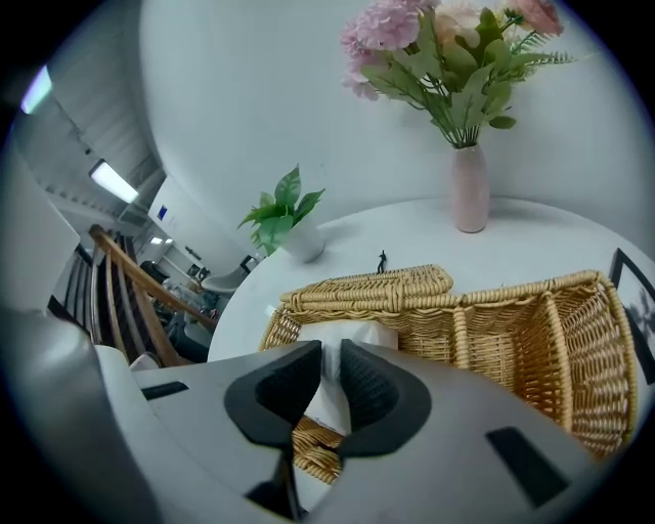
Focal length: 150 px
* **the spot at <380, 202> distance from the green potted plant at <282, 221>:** 25 cm.
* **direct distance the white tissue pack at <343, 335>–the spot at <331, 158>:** 39 cm.
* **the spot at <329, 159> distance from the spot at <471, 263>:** 37 cm.
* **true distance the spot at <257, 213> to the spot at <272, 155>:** 28 cm.
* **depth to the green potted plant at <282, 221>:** 25 cm.
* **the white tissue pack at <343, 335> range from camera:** 12 cm.
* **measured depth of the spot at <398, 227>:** 29 cm.
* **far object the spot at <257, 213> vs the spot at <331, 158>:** The spot at <331, 158>.
